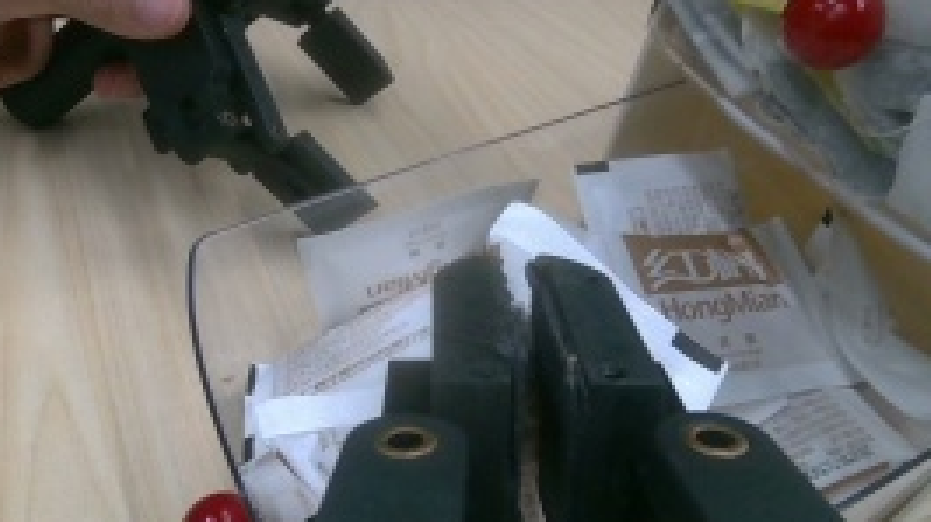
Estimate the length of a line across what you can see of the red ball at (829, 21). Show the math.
True size ≈ 1.6 cm
Edges: (785, 21), (883, 21)
Size in the image = 883 − 785 = 98 px
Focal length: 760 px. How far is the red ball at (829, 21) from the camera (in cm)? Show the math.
Depth = focal length × true size / size in the image = 760 × 1.6 / 98 = 12.4 cm
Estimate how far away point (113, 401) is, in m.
0.214
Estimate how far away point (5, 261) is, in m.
0.245
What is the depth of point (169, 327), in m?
0.236
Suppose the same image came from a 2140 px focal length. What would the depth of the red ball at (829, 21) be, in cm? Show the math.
Depth = focal length × true size / size in the image = 2140 × 1.6 / 98 = 34.9 cm
